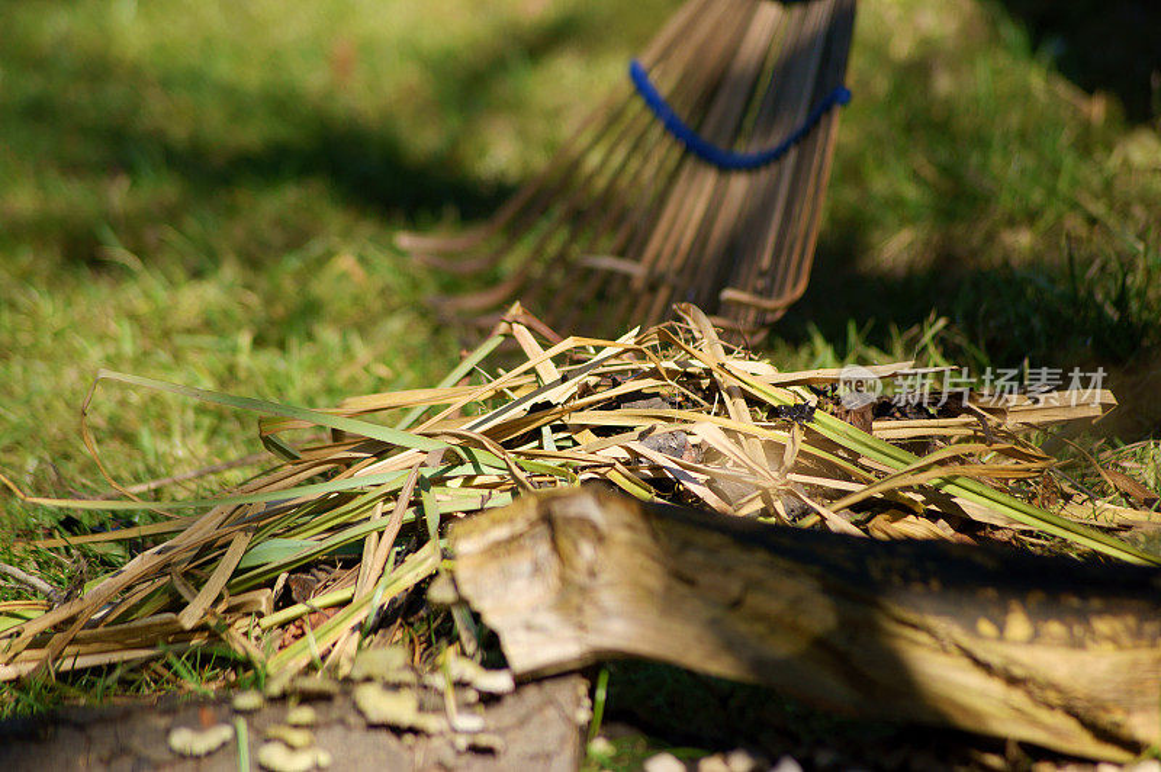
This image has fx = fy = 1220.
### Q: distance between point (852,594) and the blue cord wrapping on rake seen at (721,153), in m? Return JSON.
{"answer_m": 0.60}

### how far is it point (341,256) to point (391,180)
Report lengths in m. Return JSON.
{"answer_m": 0.20}

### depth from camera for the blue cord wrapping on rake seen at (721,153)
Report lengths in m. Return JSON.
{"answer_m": 1.19}

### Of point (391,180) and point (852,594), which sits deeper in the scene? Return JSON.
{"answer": "point (391,180)"}

